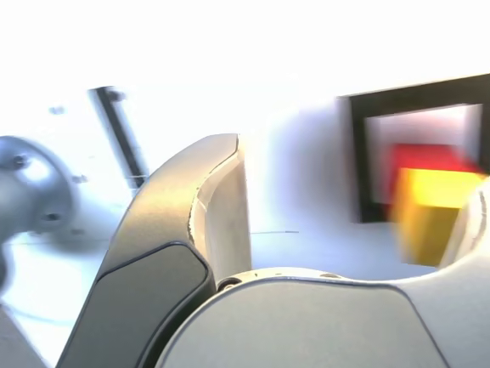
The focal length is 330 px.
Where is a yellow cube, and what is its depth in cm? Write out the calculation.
Pixel: (430, 198)
Opposite edges: (423, 264), (443, 171)
Apparent size = sqrt((443 - 423)**2 + (264 - 171)**2) = 95 px
Physical size ~ 5.3 cm
Distance = focal length * physical size / apparent size = 330 * 5.3 / 95 = 18.4 cm
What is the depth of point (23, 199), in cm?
29.8
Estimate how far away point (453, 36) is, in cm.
19.7
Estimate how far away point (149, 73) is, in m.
0.249
